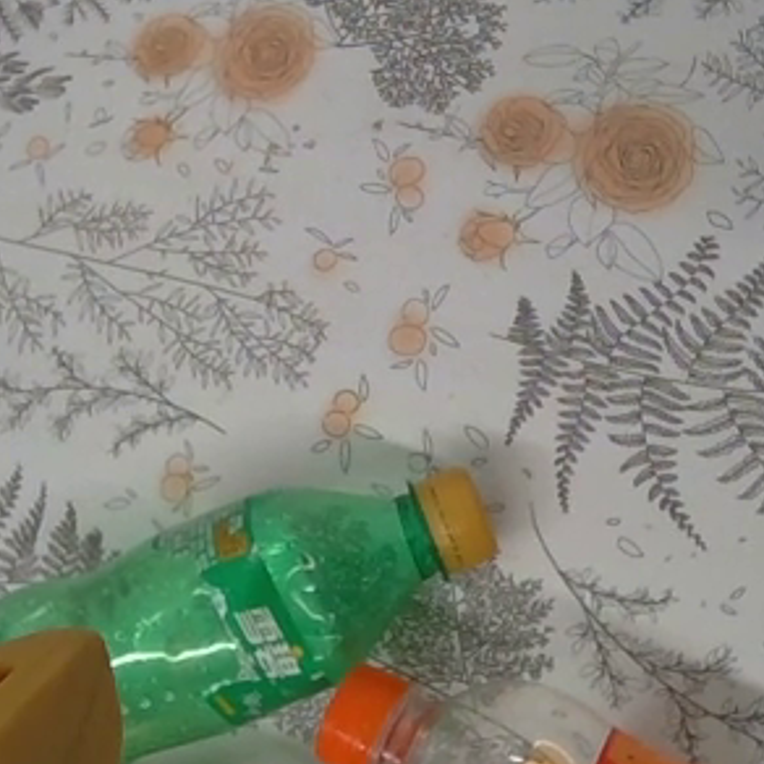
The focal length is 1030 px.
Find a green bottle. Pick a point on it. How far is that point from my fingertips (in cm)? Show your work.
Where the fingertips would meet: pixel (459, 679), depth ≈ 9.4 cm
Green bottle: pixel (236, 613), depth ≈ 28.1 cm
Ahead = object depth − fingertip depth = 28.1 − 9.4 = 18.7 cm
Right of the fingertips ≈ -6.0 cm
Down from the fingertips ≈ 5.0 cm
Total distance = √(ahead² + right² + down²) = √(18.7² + (-6.0)² + 5.0²) = 20.3 cm
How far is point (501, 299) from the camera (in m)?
0.347
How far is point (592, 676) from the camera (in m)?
0.310
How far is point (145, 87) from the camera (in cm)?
40.0
